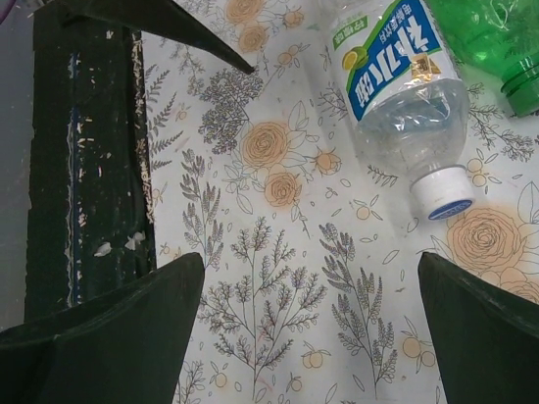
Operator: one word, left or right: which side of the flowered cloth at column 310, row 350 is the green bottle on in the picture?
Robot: right
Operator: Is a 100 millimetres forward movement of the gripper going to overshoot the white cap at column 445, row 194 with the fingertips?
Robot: yes
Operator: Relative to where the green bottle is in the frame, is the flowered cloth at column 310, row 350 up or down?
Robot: down
